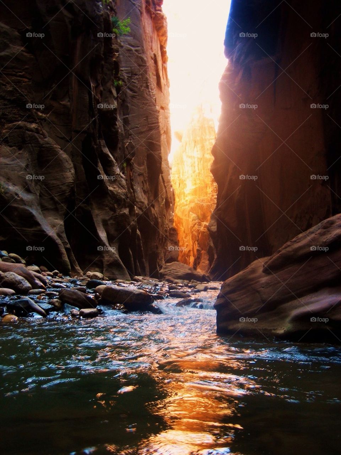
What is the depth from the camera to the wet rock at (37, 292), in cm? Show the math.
Edges: (28, 292), (45, 292)
Real size parallel to the image plane ≈ 36.3 cm
Size in pixels = 45 - 28 = 17 px
Focal length ≈ 360 px
Distance = focal length * real size / size in pixels = 360 * 36.3 / 17 = 768.7 cm
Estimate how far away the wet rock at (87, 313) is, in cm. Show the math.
Edges: (79, 313), (99, 312)
Real size parallel to the image plane ≈ 37.7 cm
Size in pixels = sqrt((99 - 79)^2 + (313 - 312)^2) = 20 px
Distance = focal length * real size / size in pixels = 360 * 37.7 / 20 = 678.6 cm
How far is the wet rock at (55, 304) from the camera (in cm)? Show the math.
Edges: (51, 299), (61, 309)
Real size parallel to the image plane ≈ 28.1 cm
Size in pixels = sqrt((61 - 51)^2 + (309 - 299)^2) = 14 px
Distance = focal length * real size / size in pixels = 360 * 28.1 / 14 = 722.6 cm
